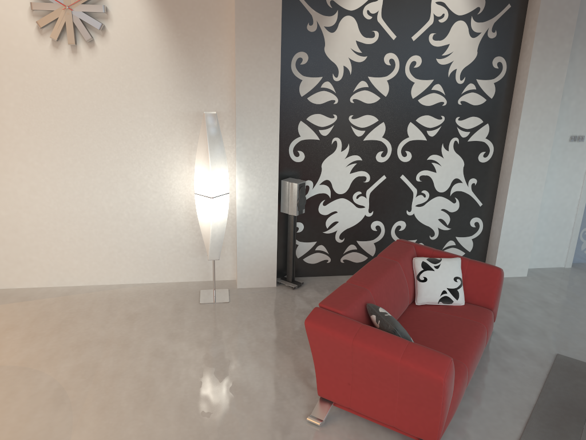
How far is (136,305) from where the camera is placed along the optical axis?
478cm

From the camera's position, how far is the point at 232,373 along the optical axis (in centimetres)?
383

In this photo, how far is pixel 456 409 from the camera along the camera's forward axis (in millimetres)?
3223

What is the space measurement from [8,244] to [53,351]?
143 centimetres

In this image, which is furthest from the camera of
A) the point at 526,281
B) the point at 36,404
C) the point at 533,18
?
the point at 526,281

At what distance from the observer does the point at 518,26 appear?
16.1ft

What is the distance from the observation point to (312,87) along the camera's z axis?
4.82 meters

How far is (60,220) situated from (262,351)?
2.38 meters

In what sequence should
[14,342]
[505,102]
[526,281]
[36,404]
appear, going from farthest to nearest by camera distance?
[526,281]
[505,102]
[14,342]
[36,404]

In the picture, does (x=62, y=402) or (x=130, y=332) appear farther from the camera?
(x=130, y=332)

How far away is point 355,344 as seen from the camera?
3073 mm

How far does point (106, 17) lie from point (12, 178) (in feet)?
5.59

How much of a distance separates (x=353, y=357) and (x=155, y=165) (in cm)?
276

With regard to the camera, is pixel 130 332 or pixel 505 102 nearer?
pixel 130 332

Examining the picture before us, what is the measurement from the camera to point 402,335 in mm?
3165

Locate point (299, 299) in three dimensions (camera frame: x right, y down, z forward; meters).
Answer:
(0.06, 0.78, 4.97)

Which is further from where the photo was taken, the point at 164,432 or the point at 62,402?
the point at 62,402

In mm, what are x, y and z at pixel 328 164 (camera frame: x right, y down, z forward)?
(353, -554, 5087)

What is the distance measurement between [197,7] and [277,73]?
2.92 feet

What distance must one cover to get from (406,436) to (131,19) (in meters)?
3.95

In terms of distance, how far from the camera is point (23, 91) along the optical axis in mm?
4458

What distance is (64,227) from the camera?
490 centimetres

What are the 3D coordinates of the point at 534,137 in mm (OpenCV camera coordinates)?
(2426, -826, 5104)
